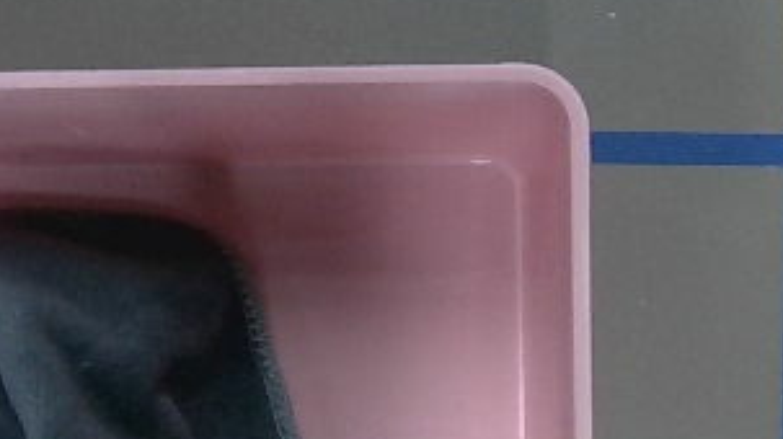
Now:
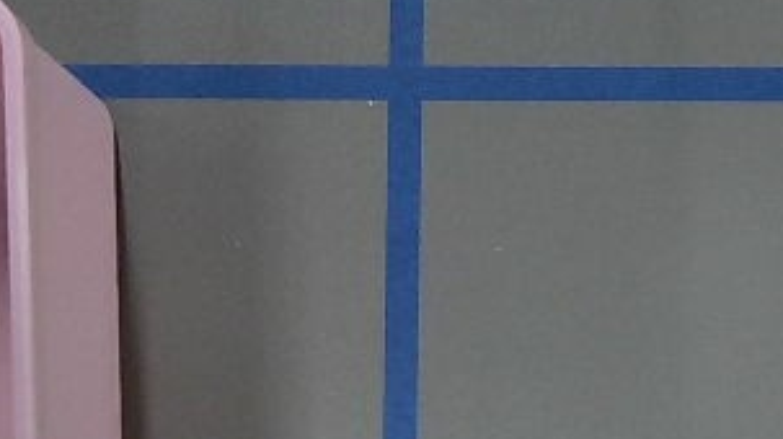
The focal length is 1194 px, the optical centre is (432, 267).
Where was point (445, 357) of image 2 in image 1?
out of view
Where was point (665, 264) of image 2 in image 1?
out of view
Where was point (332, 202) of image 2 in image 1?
[734, 264]
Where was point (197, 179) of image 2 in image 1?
[606, 241]
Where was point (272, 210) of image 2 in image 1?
[677, 271]
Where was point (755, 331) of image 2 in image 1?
out of view
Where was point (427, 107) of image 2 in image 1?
out of view
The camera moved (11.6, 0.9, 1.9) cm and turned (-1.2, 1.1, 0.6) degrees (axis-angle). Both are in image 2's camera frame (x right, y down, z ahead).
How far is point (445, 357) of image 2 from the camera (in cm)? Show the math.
Same point in image 1: out of view, so can't triangulate
Estimated depth ≈ 35.3 cm
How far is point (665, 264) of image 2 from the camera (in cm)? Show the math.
Same point in image 1: out of view, so can't triangulate
Estimated depth ≈ 35.2 cm
